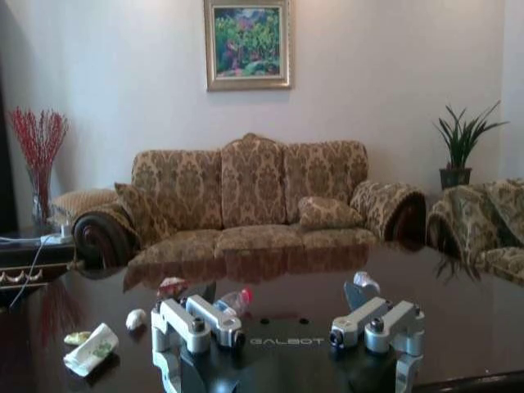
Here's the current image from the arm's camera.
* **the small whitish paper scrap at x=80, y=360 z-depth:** 0.6 meters.
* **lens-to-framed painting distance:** 2.5 meters.
